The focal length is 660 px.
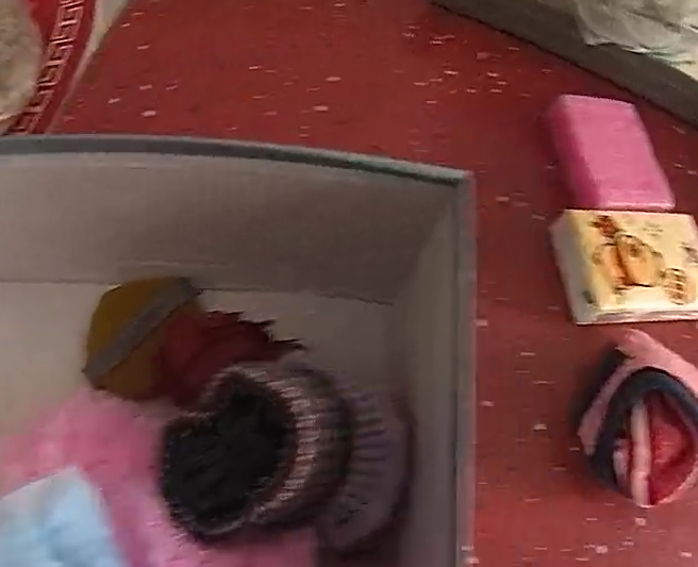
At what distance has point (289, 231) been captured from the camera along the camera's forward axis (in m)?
0.228

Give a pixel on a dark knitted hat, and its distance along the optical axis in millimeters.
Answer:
(273, 457), 177 millimeters

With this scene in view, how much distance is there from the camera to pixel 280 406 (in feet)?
0.590

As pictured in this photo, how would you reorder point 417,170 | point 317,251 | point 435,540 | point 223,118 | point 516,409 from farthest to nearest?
point 223,118 → point 516,409 → point 317,251 → point 417,170 → point 435,540

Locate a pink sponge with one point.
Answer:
(609,154)

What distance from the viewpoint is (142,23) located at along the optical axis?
34.7 centimetres

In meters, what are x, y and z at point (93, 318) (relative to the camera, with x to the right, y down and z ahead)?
(-0.108, 0.009, 0.263)

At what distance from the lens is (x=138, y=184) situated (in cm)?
20.2

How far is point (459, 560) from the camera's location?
0.160m

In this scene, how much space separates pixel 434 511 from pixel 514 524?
0.307ft

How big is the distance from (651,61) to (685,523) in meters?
0.255

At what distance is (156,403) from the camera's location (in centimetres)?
24.3

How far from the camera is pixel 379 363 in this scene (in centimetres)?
27.2

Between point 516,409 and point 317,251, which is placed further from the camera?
point 516,409

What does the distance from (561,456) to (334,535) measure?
0.125 meters

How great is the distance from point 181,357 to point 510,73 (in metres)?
0.245

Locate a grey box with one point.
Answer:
[460,489]

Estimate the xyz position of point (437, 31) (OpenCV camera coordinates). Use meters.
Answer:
(0.046, -0.152, 0.369)

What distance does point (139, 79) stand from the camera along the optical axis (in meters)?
0.330

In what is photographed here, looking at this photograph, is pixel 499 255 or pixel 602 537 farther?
pixel 499 255
